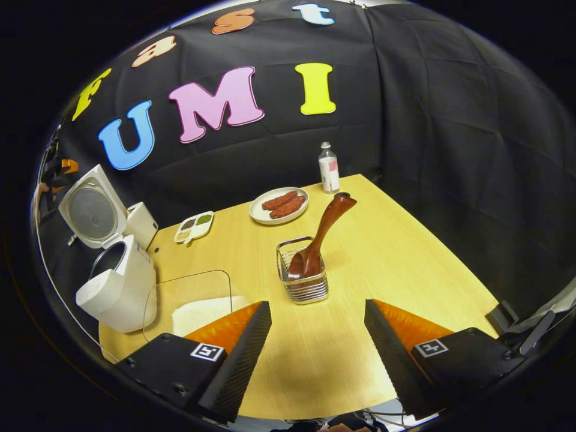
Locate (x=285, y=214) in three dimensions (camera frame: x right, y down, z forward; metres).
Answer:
(-0.008, -0.005, 0.569)

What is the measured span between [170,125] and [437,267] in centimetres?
98.0

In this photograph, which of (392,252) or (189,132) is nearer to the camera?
(392,252)

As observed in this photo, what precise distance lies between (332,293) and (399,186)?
0.765m

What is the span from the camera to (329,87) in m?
0.625

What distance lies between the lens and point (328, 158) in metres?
0.570

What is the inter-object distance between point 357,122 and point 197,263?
2.910 ft

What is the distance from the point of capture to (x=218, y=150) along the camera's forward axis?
693mm

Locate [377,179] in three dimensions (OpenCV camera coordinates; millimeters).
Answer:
(469, -229, 928)

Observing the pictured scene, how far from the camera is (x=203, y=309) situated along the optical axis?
0.330 metres

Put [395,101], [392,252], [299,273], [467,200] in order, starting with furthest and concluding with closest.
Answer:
[395,101] > [467,200] > [392,252] > [299,273]

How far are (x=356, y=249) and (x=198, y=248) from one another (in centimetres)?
45.7

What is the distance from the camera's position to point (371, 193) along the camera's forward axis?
571 mm

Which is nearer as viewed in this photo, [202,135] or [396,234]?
[396,234]

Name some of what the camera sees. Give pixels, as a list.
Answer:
- wire holder [303,282]

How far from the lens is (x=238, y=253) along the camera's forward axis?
1.587ft

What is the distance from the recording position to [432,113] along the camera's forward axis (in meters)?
0.485

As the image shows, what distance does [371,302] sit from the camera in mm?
120
